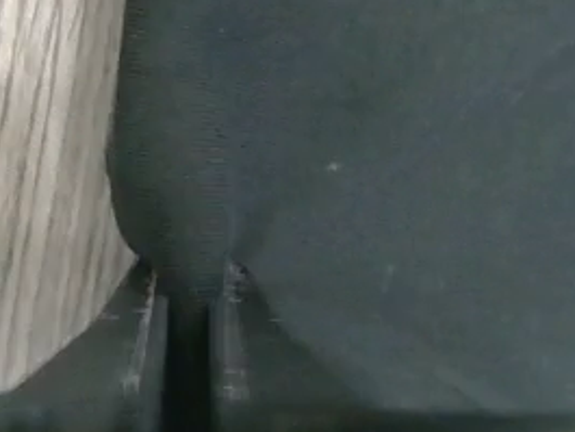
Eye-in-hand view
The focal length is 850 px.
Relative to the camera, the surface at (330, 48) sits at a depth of 15 centimeters.
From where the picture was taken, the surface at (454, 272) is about 18 centimeters away.
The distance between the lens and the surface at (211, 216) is 15 centimeters.
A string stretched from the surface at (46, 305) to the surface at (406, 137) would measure 8 centimeters.
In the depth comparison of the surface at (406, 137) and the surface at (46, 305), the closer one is the surface at (46, 305).
